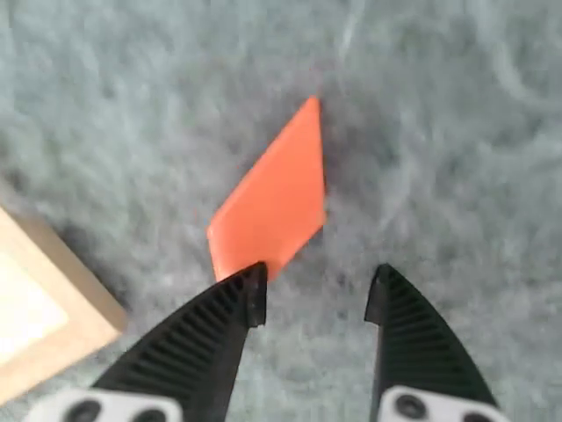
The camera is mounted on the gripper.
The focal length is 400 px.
The real-world distance between the point at x=249, y=200 and the point at x=306, y=408 is approximately 8.6 cm.
The range from the camera to the point at x=306, y=408 is 14.7 cm.
Between the point at x=330, y=90 and the point at x=292, y=300, the more distant from the lens is the point at x=292, y=300.
The distance separating the point at x=381, y=83 and the point at x=410, y=40 is roughly 1.2 cm.
The point at x=410, y=40 has a depth from the camera of 9.9 cm.
From the lens, the point at x=381, y=83 is about 10.4 cm away.
The real-world distance between the point at x=331, y=32 and the point at x=292, y=300 is approximately 8.1 cm.
As far as I can tell, the point at x=331, y=32 is 10.0 cm from the camera.
